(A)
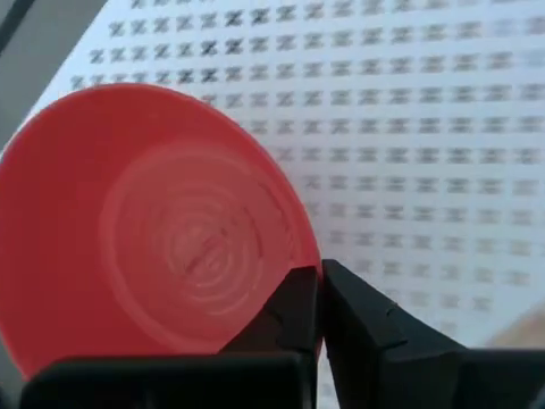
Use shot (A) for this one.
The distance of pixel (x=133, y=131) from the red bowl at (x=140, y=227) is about 1.6 inches.
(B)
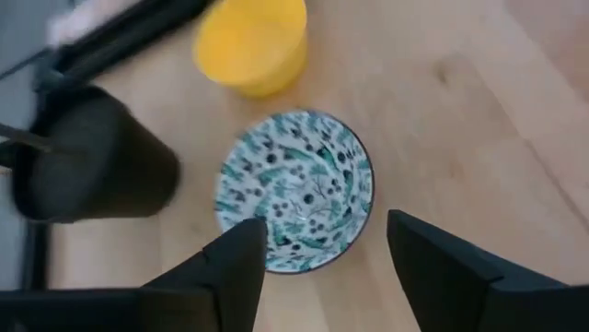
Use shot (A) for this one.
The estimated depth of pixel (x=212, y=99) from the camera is 6.2 inches.
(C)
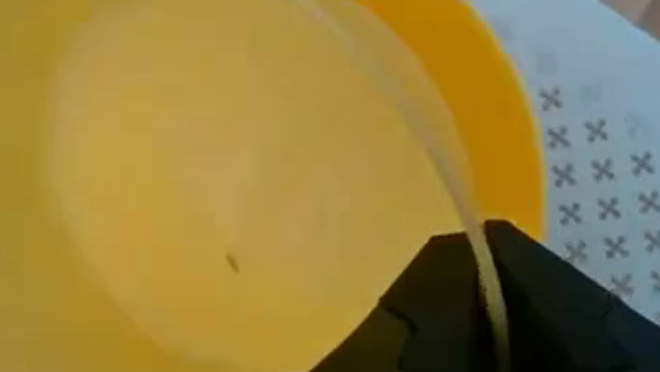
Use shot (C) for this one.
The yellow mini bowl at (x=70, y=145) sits 5.6 inches from the camera.
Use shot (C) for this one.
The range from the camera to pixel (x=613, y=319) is 2.7 inches.
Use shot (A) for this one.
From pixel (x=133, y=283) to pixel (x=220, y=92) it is 3.5 inches.
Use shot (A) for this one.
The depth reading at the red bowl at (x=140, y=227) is 5.9 inches.
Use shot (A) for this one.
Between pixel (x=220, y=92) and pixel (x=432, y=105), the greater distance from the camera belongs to pixel (x=220, y=92).
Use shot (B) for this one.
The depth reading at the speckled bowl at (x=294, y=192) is 10.2 inches.
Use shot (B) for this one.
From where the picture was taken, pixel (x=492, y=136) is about 9.0 inches away.
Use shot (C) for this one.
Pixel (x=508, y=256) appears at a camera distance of 3.5 inches.
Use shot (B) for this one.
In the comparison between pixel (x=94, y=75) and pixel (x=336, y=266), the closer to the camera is pixel (x=336, y=266).
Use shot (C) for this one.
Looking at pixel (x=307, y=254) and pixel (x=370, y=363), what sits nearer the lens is pixel (x=370, y=363).
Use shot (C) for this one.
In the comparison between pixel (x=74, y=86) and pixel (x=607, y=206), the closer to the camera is pixel (x=74, y=86).
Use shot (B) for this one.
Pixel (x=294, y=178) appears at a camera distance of 10.3 inches.
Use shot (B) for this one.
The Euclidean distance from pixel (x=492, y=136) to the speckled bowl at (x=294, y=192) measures 6.4 inches.
